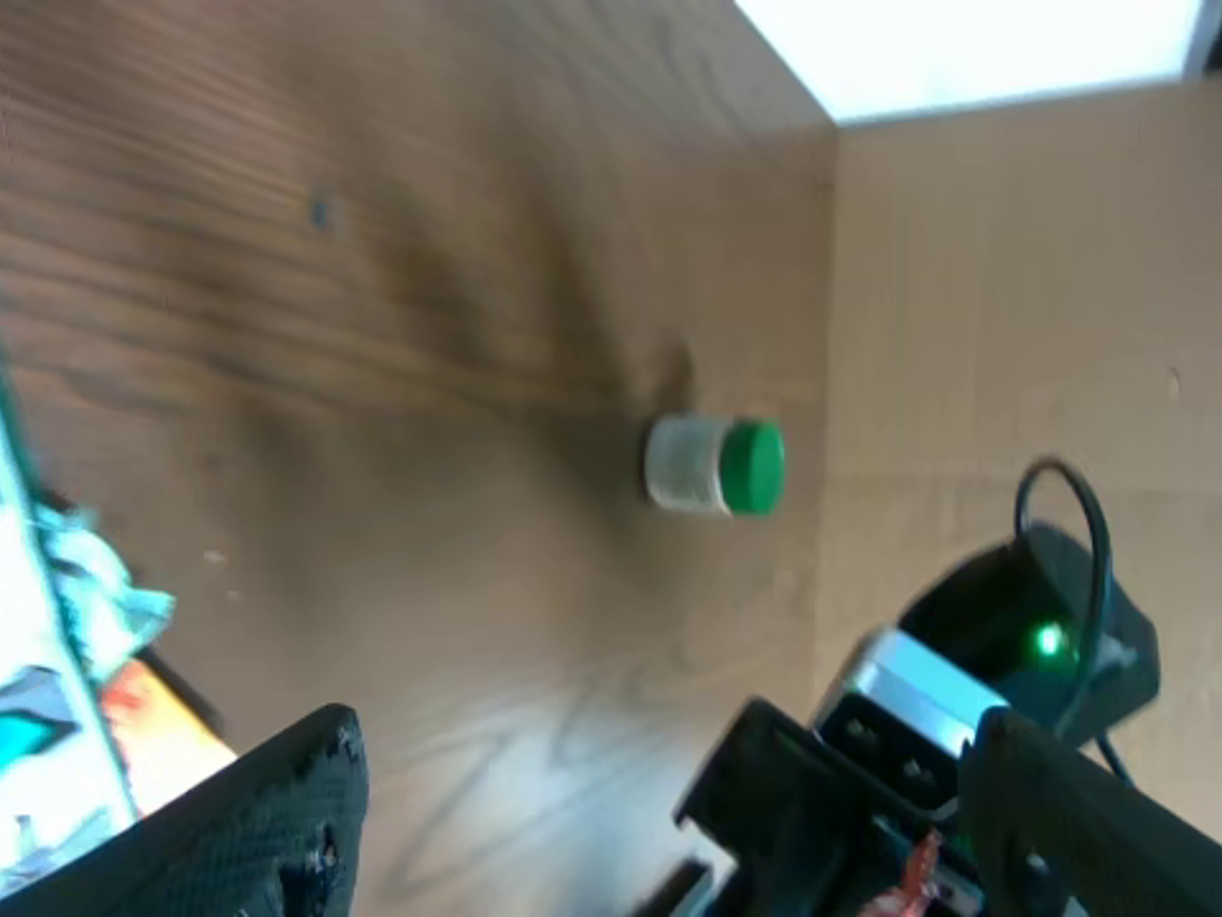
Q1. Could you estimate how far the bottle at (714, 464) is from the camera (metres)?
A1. 0.565

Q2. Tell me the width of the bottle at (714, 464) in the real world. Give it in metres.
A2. 0.068

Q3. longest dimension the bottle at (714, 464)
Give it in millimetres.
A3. 101

